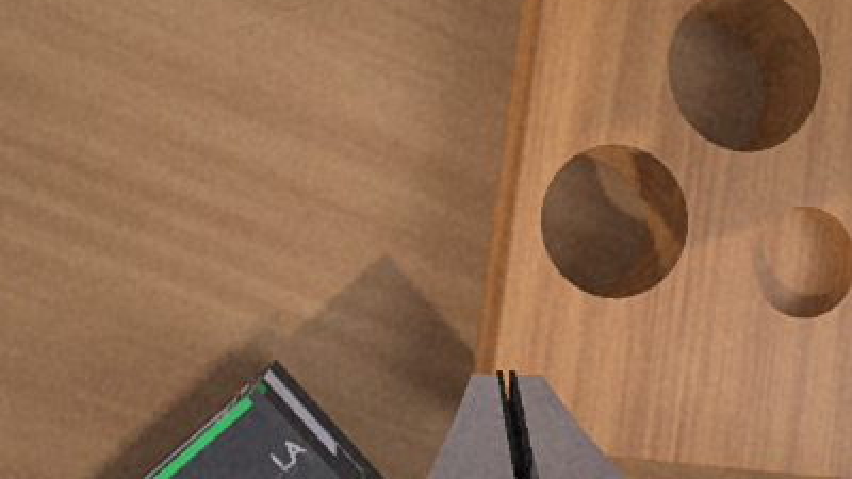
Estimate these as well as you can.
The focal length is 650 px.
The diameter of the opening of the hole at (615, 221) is 3.1 centimetres.
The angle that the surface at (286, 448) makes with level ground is 0°.
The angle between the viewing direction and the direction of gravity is 6°.
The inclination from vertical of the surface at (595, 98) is 90°.
